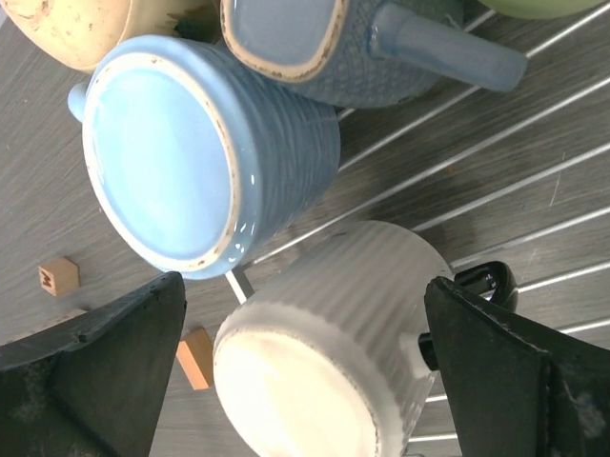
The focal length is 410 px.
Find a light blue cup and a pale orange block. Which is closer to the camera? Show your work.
Light blue cup: pixel (212, 148), depth: about 15.0 cm
Pale orange block: pixel (194, 347), depth: about 38.1 cm
Compare the depths: 15.0 < 38.1
Closer to the camera: light blue cup
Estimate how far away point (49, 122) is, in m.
0.423
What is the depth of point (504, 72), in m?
0.130
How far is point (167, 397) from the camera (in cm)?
46.7
